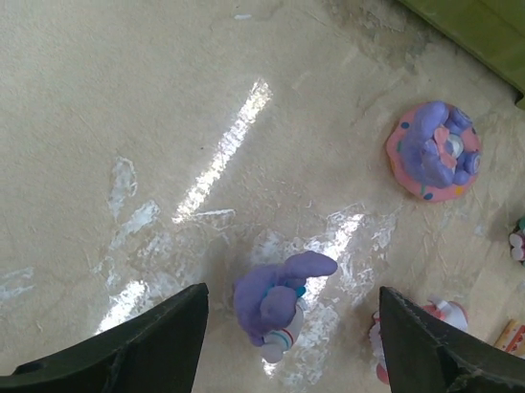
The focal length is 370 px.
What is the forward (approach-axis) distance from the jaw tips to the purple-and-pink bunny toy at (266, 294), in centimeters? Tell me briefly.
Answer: Roughly 0.5 centimetres ahead of the tips.
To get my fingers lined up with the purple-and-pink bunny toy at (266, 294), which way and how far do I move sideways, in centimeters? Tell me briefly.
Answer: For the purple-and-pink bunny toy at (266, 294): 1.1 centimetres left.
